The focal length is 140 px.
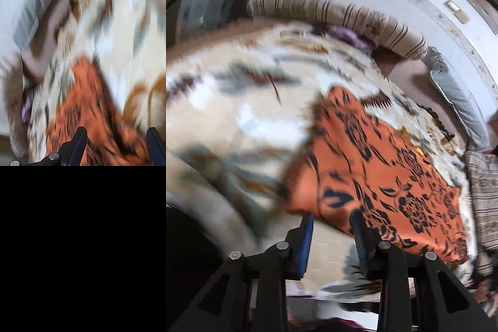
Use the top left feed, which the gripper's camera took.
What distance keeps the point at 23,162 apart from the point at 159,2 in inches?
59.73

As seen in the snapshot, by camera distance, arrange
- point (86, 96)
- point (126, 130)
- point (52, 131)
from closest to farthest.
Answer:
point (126, 130), point (86, 96), point (52, 131)

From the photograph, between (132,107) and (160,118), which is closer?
(160,118)

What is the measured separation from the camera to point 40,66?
753 mm

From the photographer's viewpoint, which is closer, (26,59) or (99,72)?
(99,72)

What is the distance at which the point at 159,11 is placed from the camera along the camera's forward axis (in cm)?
15.1

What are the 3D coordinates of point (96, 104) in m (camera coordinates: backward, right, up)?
(-0.211, 0.021, -0.033)

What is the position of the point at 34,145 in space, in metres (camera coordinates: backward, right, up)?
(-0.786, -0.331, -0.387)

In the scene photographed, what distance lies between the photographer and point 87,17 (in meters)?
0.401

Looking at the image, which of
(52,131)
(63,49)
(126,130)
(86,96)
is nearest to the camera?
(126,130)

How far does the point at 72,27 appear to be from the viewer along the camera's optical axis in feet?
1.768

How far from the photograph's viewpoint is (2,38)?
0.874 metres

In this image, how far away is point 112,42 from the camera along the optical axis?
24.5 centimetres

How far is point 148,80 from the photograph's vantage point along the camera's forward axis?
0.151m

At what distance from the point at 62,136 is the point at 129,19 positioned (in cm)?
29.5

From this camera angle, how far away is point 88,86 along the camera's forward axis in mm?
247

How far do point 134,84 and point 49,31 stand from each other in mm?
590

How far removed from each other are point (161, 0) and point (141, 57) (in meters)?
0.096

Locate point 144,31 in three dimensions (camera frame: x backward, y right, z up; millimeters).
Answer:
(-172, 83, 75)

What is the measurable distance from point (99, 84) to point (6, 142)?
57.02 inches

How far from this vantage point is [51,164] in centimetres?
6.8

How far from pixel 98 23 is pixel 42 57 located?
0.478m

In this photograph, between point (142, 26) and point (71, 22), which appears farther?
point (71, 22)
